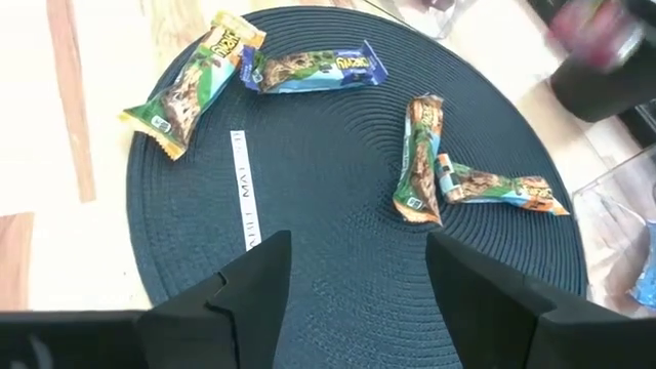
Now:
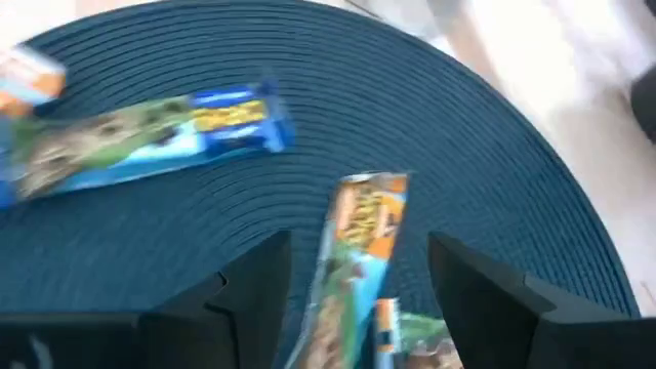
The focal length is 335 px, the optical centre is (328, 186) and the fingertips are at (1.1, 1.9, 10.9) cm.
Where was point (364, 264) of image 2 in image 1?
[432, 134]
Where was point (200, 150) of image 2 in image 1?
[341, 78]
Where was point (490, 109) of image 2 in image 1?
[474, 78]
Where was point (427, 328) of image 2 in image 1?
[466, 167]
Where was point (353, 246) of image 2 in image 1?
[426, 125]
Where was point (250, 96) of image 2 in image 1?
[360, 55]
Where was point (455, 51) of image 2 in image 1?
[451, 47]
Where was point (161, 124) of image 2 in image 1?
[322, 62]
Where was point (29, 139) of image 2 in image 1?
[263, 62]
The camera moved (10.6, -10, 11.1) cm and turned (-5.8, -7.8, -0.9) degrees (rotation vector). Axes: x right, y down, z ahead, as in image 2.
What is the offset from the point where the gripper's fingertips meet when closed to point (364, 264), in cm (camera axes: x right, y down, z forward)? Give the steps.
In image 1: (432, 134)
Lens distortion: small
With the camera's turn undone = (432, 134) rotated by (5.8, 7.8, 0.9) degrees = (489, 97)
Parallax in y = 97 - 264 = -167 px
Pixels from centre = 97 - 186 = -89 px
Depth = (focal length × move down - pixels from centre × move ahead) / parallax = (335 × (-10) - (-89) × 11.1) / (-167) = (-3350 - (-987.9)) / (-167) = -2362.1 / (-167) = 14.1 cm
Right of the camera = (x - centre x) × depth / focal length = (364 - 328) × 14.1 / 335 = 1.5 cm
Down from the camera = (y - centre y) × depth / focal length = (264 - 186) × 14.1 / 335 = 3.3 cm
Offset = (right, down, depth) - fingertips = (1.5, 3.3, 14.1) - (1.1, 1.9, 10.9) = (0.4, 1.4, 3.2) cm
Between the fingers? no
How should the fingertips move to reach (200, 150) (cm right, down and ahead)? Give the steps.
In image 1: (341, 78)
Lens distortion: small
With the camera's turn undone = (341, 78) rotated by (5.8, 7.8, 0.9) degrees = (391, 38)
Parallax in x = 391 - 200 = 191 px
Pixels from centre = 391 - 328 = 63 px
Depth = (focal length × move right - pixels from centre × move ahead) / parallax = (335 × 10.6 - 63 × 11.1) / 191 = (3551 - 699.3) / 191 = 2851.7 / 191 = 14.9 cm
Right of the camera = (x - centre x) × depth / focal length = (200 - 328) × 14.9 / 335 = -5.7 cm
Down from the camera = (y - centre y) × depth / focal length = (150 - 186) × 14.9 / 335 = -1.6 cm
Offset = (right, down, depth) - fingertips = (-5.7, -1.6, 14.9) - (1.1, 1.9, 10.9) = (-6.8, -3.5, 4.0) cm
Between the fingers? no
